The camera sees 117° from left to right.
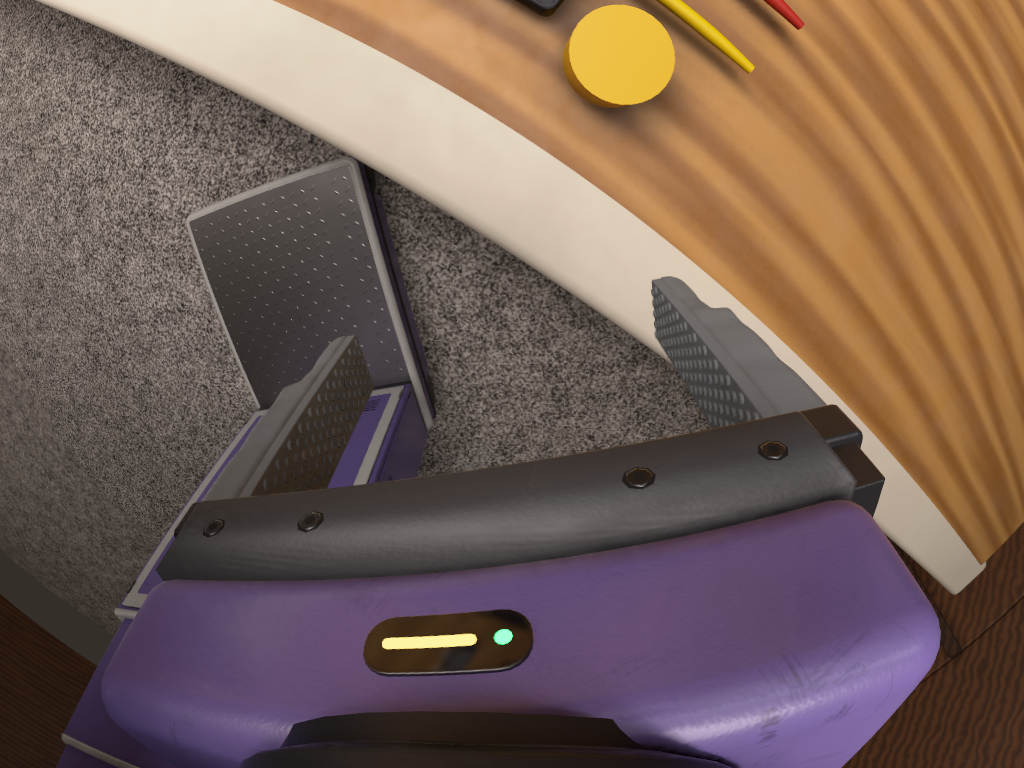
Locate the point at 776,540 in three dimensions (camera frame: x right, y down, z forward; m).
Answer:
(0.031, 0.018, 0.051)

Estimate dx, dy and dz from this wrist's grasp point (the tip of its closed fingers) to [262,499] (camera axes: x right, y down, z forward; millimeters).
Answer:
(-42, 39, -105)

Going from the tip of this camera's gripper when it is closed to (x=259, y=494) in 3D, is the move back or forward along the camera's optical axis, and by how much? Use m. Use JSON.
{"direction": "back", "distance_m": 0.079}

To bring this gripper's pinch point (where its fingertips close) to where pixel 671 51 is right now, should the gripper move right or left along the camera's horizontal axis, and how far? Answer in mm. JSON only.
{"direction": "right", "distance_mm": 106}

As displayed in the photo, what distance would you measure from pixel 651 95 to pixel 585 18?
6.7 centimetres

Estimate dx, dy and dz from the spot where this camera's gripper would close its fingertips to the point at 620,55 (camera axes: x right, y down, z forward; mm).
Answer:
(72, -192, 85)

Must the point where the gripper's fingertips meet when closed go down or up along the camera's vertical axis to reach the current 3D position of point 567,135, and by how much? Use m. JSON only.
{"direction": "up", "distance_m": 0.167}

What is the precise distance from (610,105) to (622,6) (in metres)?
0.073

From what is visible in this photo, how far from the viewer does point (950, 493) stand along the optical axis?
1.707ft

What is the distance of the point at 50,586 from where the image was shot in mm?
2379

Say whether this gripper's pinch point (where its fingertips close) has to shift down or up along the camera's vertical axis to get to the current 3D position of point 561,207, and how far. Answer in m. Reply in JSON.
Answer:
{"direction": "up", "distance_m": 0.117}

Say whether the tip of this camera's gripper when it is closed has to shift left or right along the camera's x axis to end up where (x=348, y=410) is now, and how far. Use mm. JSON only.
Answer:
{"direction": "left", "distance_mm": 54}

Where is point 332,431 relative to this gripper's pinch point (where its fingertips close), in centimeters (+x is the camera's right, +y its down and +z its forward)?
(-5.4, 3.3, -3.4)

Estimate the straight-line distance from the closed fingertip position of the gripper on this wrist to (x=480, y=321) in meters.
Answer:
1.247

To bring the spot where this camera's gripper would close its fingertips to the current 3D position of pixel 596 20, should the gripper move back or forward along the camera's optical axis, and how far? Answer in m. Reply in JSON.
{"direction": "forward", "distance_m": 0.074}

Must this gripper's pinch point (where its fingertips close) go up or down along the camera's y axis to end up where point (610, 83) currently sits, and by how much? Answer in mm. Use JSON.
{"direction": "up", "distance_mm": 175}

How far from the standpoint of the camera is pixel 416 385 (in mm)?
1306

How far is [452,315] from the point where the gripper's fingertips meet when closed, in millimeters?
1249

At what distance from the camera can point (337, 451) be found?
0.498 ft

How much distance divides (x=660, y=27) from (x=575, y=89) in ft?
0.260
